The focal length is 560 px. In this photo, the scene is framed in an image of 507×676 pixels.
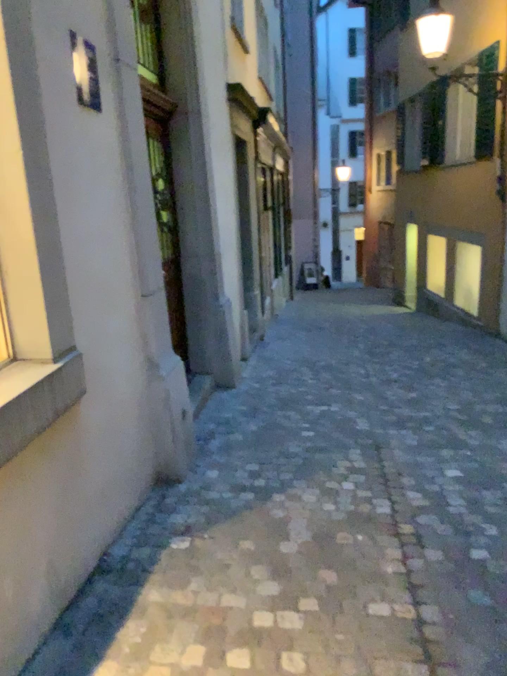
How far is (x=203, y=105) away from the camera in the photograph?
4.63m

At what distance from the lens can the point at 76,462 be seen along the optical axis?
2.17 metres

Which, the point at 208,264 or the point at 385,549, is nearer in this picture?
the point at 385,549

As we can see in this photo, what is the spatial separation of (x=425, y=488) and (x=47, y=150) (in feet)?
8.23

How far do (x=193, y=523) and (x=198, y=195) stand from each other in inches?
115

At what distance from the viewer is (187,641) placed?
189 centimetres

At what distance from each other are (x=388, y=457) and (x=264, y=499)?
3.22ft

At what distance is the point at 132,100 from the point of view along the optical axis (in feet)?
9.44

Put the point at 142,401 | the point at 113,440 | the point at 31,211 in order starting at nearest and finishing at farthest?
the point at 31,211 → the point at 113,440 → the point at 142,401

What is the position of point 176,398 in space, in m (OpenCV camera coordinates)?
(-0.45, 0.40, 3.30)

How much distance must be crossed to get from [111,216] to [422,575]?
208cm

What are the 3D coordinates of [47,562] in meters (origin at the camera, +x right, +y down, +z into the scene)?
(-0.72, 0.82, 1.96)

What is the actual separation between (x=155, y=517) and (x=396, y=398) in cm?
264

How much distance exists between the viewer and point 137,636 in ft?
6.28

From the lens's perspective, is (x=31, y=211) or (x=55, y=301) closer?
(x=31, y=211)

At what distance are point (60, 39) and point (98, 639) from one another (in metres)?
2.19

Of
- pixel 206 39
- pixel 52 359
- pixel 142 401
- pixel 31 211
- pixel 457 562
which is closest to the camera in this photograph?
pixel 31 211

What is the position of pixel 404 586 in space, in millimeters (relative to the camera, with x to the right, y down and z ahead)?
(598, 1008, 2191)

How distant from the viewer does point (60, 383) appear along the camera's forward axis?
201cm

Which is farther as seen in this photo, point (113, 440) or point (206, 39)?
point (206, 39)

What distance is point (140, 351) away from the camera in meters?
3.01

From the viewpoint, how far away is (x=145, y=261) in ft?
10.0

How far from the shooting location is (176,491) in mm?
3064
